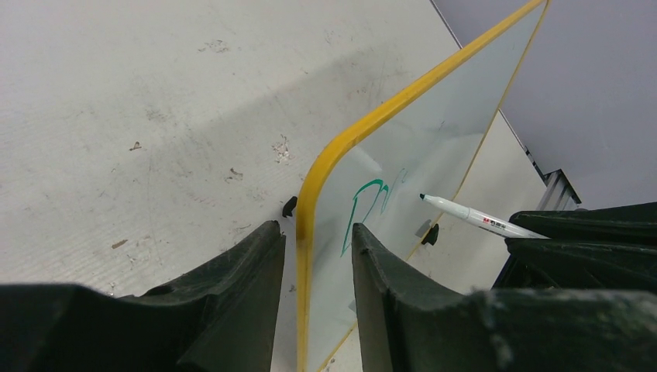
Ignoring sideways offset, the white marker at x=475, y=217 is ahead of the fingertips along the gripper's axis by 4.1 centimetres.
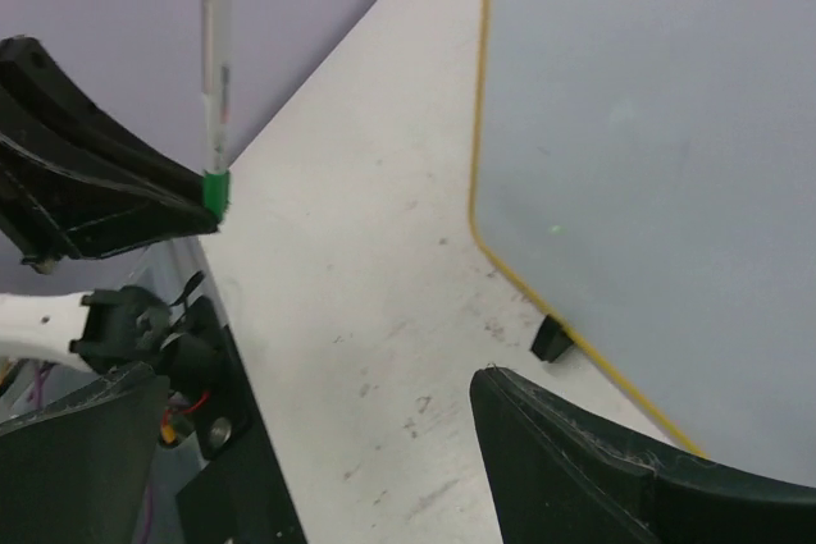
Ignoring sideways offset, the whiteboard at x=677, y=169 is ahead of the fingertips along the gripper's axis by 12.0 centimetres.
